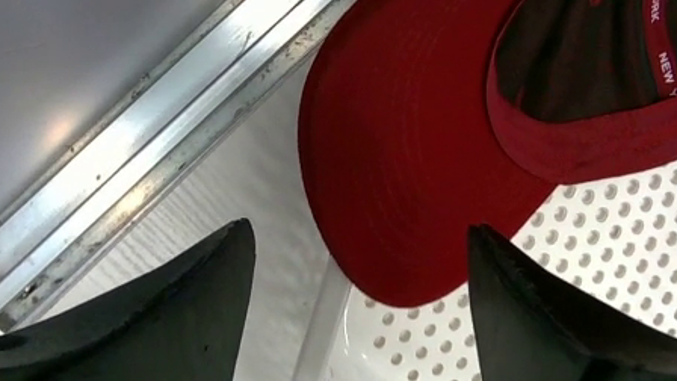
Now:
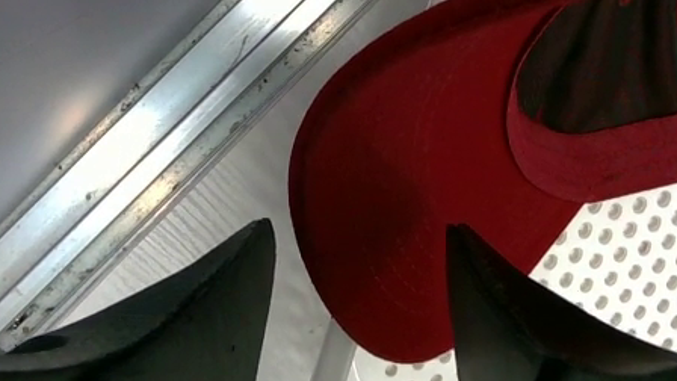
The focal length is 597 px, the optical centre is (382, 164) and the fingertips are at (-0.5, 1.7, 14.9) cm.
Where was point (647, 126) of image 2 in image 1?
[617, 117]
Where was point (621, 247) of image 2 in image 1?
[594, 230]
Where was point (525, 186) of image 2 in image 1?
[503, 159]
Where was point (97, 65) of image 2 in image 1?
[103, 61]
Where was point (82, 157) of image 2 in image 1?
[93, 140]
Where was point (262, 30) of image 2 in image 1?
[263, 27]
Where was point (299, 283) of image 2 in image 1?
[296, 256]
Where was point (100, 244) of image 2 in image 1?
[109, 218]
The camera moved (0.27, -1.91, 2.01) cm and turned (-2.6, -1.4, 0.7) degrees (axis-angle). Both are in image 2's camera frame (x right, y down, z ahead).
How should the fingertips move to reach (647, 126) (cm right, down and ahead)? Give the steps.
Same point in image 1: (617, 117)
Lens distortion: small
With the camera's turn undone = (617, 117) rotated by (2.6, 1.4, -0.7) degrees = (634, 86)
Shift in y = 86 - 126 = -40 px
Pixels from centre = 86 - 164 = -78 px
Depth = (focal length * move down - pixels from centre * move ahead) / shift = (597 * (-1.91) - (-78) * 2.01) / (-40) = (-1140.27 - (-156.78)) / (-40) = -983.49 / (-40) = 24.6 cm
Right of the camera = (x - centre x) * depth / focal length = (647 - 382) * 24.6 / 597 = 10.9 cm
Down from the camera = (y - centre y) * depth / focal length = (126 - 164) * 24.6 / 597 = -1.6 cm
Offset = (right, down, depth) - fingertips = (10.9, -1.6, 24.6) - (-0.5, 1.7, 14.9) = (11.4, -3.3, 9.7) cm
Between the fingers? no
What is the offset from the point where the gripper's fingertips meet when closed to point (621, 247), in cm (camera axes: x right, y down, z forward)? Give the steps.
Same point in image 1: (594, 230)
Lens distortion: small
With the camera's turn undone = (594, 230) rotated by (2.6, 1.4, -0.7) degrees = (610, 200)
Shift in y = 200 - 247 = -47 px
Pixels from centre = 200 - 164 = 36 px
Depth = (focal length * move down - pixels from centre * move ahead) / shift = (597 * (-1.91) - 36 * 2.01) / (-47) = (-1140.27 - 72.36) / (-47) = -1212.63 / (-47) = 25.8 cm
Right of the camera = (x - centre x) * depth / focal length = (621 - 382) * 25.8 / 597 = 10.3 cm
Down from the camera = (y - centre y) * depth / focal length = (247 - 164) * 25.8 / 597 = 3.6 cm
Offset = (right, down, depth) - fingertips = (10.3, 3.6, 25.8) - (-0.5, 1.7, 14.9) = (10.8, 1.9, 10.9) cm
Between the fingers? no
